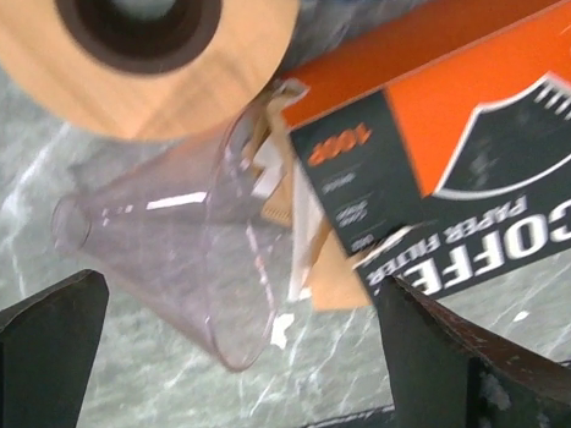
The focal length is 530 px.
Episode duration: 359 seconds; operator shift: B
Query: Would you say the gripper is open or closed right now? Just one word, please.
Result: Open
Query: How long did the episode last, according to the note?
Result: 359 seconds
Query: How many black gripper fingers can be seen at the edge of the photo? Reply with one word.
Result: Two
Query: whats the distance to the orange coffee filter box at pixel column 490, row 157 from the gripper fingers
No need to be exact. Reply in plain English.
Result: The gap from the gripper tips to the orange coffee filter box at pixel column 490, row 157 is around 131 mm.
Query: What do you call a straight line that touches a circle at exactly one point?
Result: A tangent
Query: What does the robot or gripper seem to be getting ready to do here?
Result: Pick up the clear plastic cone
